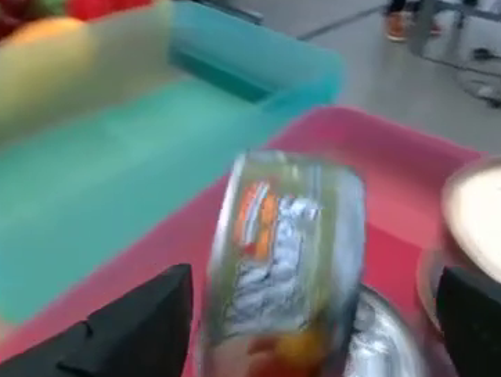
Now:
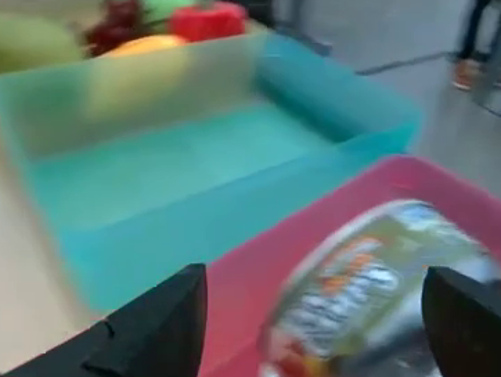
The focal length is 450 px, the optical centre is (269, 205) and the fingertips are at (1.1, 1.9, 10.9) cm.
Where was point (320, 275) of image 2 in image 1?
[242, 243]
